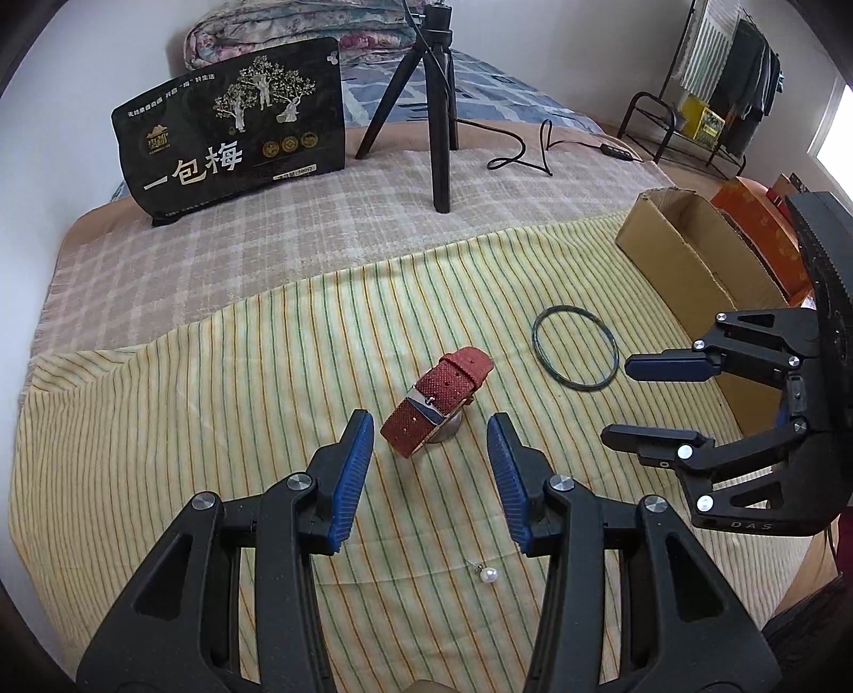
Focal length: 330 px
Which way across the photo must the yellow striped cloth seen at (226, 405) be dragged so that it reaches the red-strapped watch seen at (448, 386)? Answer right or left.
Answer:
right
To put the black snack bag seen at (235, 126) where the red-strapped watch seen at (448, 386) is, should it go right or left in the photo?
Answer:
right
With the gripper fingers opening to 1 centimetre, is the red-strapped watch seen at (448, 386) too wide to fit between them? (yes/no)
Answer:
Yes
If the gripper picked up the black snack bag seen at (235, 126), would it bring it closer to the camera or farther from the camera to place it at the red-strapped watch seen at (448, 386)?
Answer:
closer
